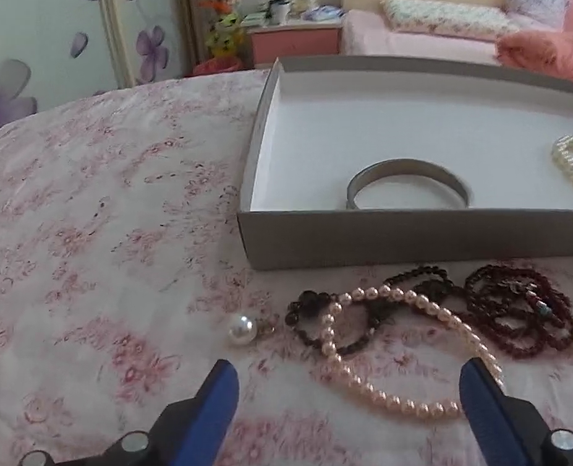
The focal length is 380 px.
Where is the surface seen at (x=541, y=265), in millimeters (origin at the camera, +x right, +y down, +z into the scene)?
(126, 14, 159)

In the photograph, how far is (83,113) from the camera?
37.6 centimetres

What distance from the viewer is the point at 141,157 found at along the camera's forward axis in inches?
10.70

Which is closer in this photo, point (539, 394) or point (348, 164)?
point (539, 394)

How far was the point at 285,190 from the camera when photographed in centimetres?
21.6

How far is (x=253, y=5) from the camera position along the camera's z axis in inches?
76.15

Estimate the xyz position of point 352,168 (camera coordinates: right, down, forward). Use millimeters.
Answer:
(39, -39, 227)

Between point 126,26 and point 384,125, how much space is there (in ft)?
5.019

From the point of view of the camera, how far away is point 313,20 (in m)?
1.721

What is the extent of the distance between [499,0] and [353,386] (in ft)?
7.764

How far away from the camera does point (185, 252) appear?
7.53 inches

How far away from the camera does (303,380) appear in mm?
135

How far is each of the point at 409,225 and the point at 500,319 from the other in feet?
0.188

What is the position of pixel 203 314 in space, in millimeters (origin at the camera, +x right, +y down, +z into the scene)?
(-37, 35, 162)

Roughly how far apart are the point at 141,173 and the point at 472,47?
1606mm

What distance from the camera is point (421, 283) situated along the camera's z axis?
15.6 centimetres

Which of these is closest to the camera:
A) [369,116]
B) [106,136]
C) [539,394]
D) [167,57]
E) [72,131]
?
[539,394]

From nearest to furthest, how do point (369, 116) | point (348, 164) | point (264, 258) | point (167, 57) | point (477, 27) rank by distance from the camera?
point (264, 258) < point (348, 164) < point (369, 116) < point (477, 27) < point (167, 57)

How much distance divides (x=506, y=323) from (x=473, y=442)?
0.056m

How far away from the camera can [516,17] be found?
154.9 cm

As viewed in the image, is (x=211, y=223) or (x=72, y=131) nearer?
(x=211, y=223)

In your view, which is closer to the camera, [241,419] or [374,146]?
[241,419]

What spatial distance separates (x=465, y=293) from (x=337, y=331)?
0.058 m
